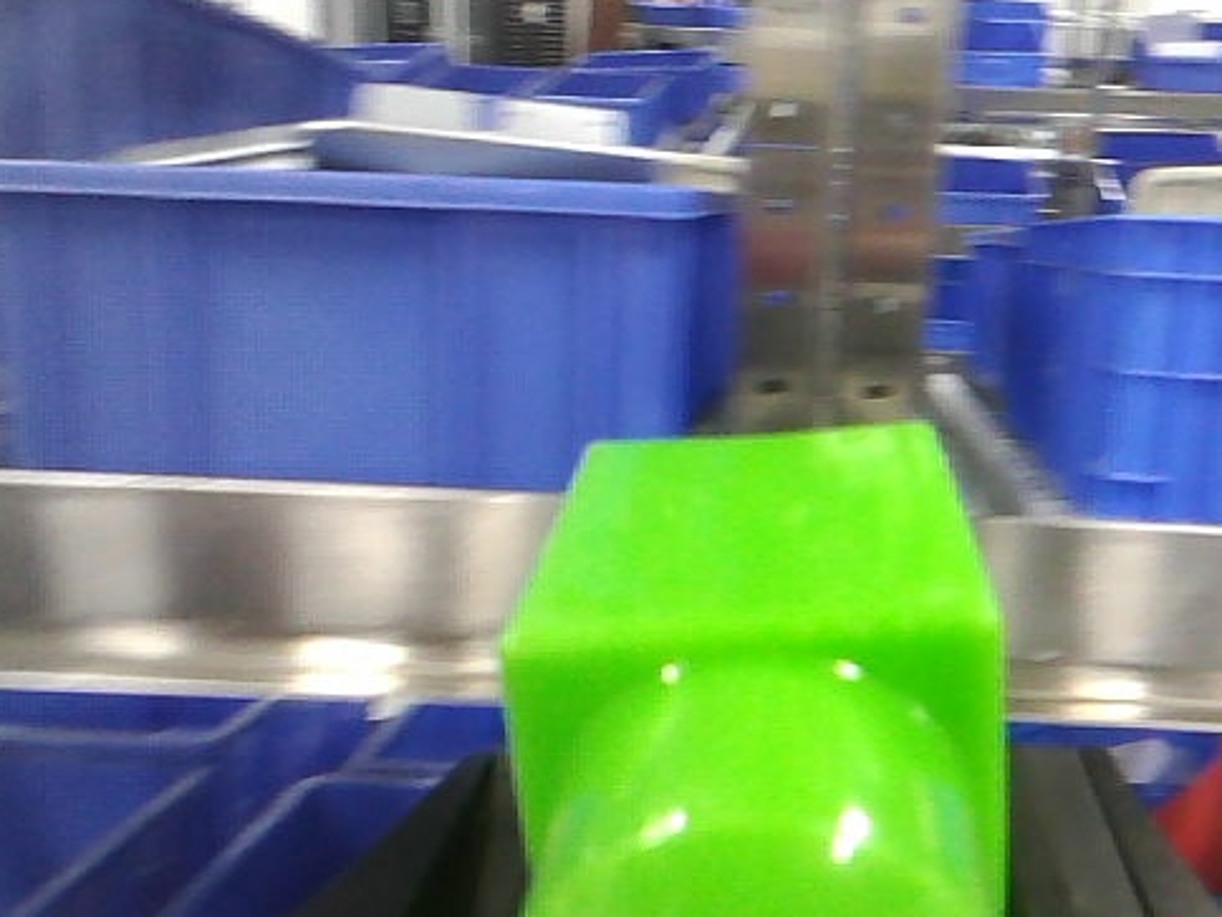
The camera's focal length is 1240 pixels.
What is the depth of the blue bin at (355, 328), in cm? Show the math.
Real size: about 14.8 cm
Endpoints: (349, 479), (362, 176)
Apparent size = sqrt((362 - 349)^2 + (479 - 176)^2) = 303 px
Distance = focal length * real size / apparent size = 1240 * 14.8 / 303 = 60.6 cm
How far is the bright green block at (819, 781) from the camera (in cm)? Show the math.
Real size: about 3.3 cm
Endpoints: (521, 781), (1003, 781)
Apparent size = 1003 - 521 = 482 px
Distance = focal length * real size / apparent size = 1240 * 3.3 / 482 = 8.5 cm
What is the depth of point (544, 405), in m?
0.624
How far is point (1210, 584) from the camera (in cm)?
61.2
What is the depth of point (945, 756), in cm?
8.3
